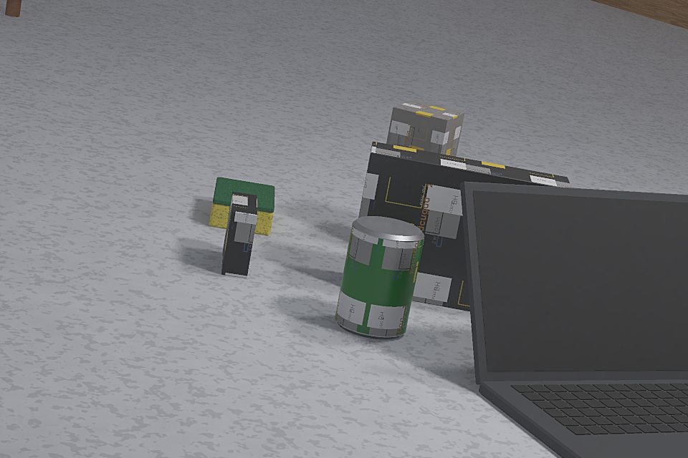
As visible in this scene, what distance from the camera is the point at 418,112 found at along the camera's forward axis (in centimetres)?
186.0

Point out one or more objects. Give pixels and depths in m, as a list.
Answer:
- sponge [246,187]: 1.966 m
- box [239,235]: 1.710 m

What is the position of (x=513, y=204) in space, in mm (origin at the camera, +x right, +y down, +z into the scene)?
(166, -24, 1562)

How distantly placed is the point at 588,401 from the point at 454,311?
0.277 meters

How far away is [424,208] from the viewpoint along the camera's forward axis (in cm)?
172.5

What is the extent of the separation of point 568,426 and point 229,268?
0.458 m

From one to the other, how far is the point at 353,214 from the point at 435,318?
0.393 m

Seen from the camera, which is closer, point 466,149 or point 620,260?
point 620,260

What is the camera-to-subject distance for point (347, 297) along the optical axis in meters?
1.605

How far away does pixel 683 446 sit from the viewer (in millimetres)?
1431

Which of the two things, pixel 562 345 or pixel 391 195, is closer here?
pixel 562 345

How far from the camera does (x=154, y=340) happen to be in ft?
4.881

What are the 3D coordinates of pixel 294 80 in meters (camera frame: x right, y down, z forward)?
(-0.091, -0.275, 2.952)

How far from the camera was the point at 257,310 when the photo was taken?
1.626 metres

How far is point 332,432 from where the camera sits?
1.350 m

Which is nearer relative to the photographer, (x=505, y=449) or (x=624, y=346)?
(x=505, y=449)

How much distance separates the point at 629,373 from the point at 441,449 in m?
0.310

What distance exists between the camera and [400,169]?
1715mm
